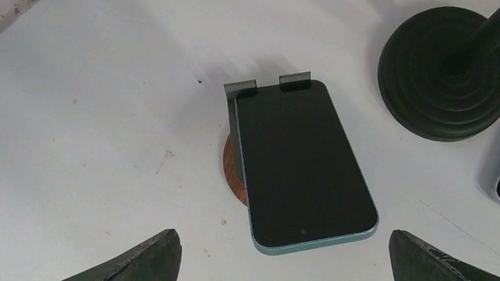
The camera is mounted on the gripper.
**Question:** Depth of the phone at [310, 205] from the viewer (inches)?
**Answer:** 8.2 inches

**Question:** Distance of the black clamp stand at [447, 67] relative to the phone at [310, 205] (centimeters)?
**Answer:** 17.8 centimeters

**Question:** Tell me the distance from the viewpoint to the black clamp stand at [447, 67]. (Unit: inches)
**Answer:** 11.4 inches

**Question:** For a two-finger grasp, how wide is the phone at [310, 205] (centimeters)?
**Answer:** 7.0 centimeters

